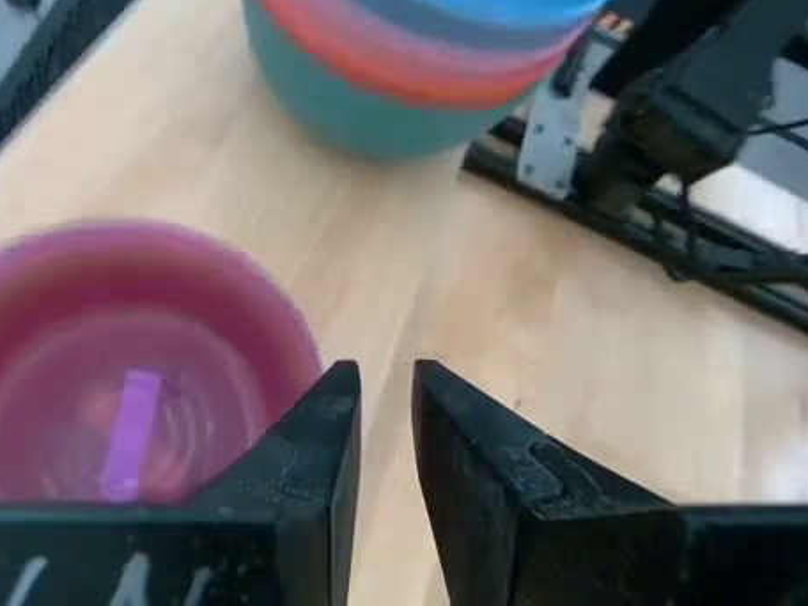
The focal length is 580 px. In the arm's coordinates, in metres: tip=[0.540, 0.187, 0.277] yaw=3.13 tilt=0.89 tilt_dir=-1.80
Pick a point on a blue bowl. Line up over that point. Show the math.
Blue bowl: pixel (378, 126)
Spot straight below the gripper: (281, 504)
Error right in the image ≈ 0.026 m
Error up in the image ≈ 0.152 m
Image right, in the arm's axes = (cos(yaw), sin(yaw)) = (cos(3.13), sin(3.13)) = (-1.000, 0.012)
Image up, in the arm's axes = (-sin(yaw), cos(yaw)) = (-0.012, -1.000)
Move = error right × image right + error up × image up = 0.026 × (-1.000, 0.012) + 0.152 × (-0.012, -1.000) = (-0.028, -0.152) m
Target = tip + move = (0.540, 0.187) + (-0.028, -0.152) = (0.512, 0.035) m
Length of the move = √((-0.028)² + (-0.152)²) = 0.155 m
Already lined up (within 0.02 m)? 0.155 ≥ 0.02, so no
